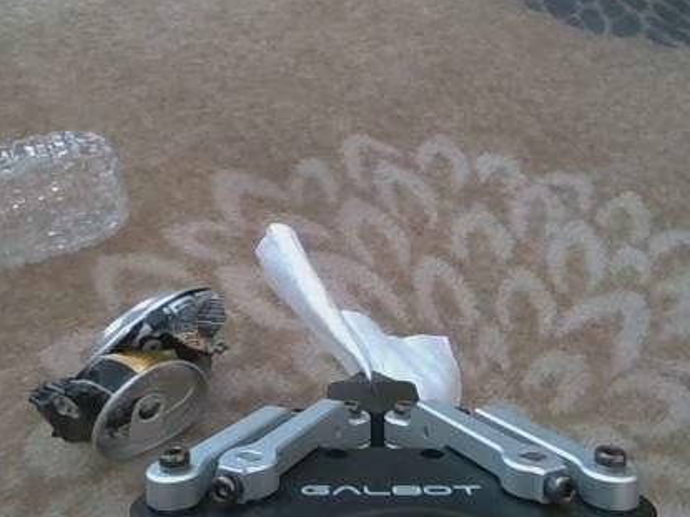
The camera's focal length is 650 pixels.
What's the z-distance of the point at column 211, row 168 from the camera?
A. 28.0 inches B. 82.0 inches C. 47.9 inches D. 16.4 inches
D
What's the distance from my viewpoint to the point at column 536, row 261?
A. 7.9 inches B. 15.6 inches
B
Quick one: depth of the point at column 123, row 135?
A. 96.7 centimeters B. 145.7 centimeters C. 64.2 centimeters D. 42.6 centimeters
D
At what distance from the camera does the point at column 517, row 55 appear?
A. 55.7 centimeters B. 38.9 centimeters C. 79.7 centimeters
A
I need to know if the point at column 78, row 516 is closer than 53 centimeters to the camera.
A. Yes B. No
A
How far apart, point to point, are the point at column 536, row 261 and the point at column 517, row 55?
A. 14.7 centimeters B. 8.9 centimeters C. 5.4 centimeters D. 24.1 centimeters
D
